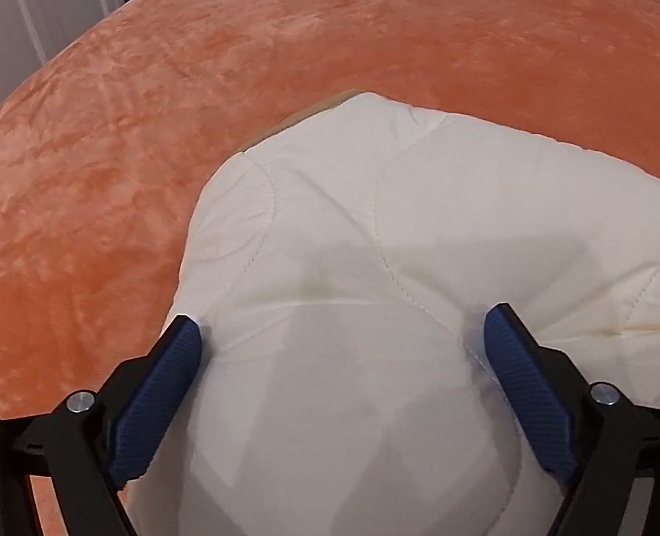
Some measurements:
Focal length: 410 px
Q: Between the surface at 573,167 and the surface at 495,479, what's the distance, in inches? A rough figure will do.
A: Close to 4 in.
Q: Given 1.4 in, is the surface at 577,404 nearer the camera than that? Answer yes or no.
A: No
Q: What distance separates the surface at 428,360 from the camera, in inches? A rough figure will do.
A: Roughly 4 in.
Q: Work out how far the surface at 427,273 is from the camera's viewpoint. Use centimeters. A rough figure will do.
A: It's 12 cm away.
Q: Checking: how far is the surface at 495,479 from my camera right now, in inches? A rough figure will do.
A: 3 in.
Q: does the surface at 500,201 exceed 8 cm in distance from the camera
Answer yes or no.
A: Yes
